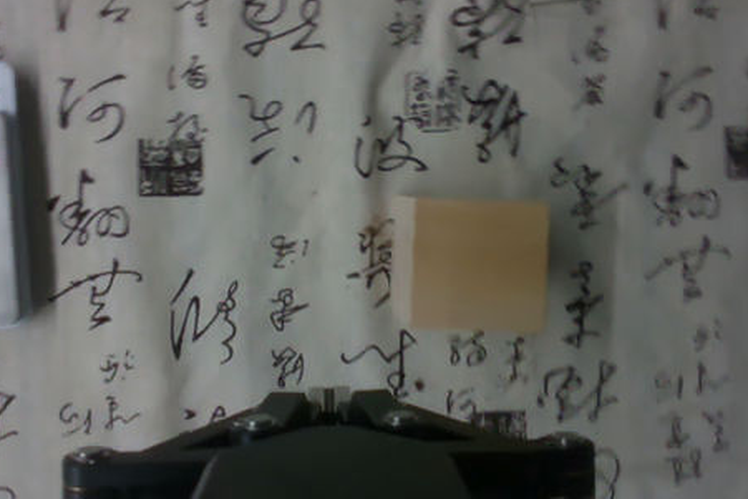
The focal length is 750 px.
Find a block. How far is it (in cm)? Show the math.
Pixel: (468, 242)
Edges: (466, 329), (471, 201)
Span in pixels = sqrt((471 - 466)^2 + (329 - 201)^2) = 128 px
Actual span ≈ 5.6 cm
Depth = focal length * actual span / span in pixels = 750 * 5.6 / 128 = 32.8 cm
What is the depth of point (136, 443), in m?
0.371
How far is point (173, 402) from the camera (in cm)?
37.2
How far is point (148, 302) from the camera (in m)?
0.370
